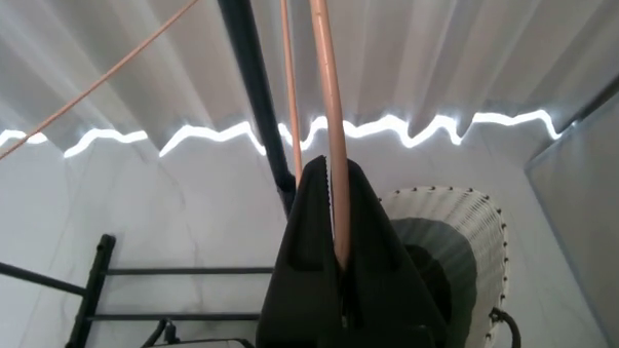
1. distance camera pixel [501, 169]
123.3 cm
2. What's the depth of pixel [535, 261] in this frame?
105.8 cm
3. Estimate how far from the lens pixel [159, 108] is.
122.9 cm
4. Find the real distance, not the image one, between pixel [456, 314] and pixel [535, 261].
44.6 cm
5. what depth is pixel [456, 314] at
80.5 cm
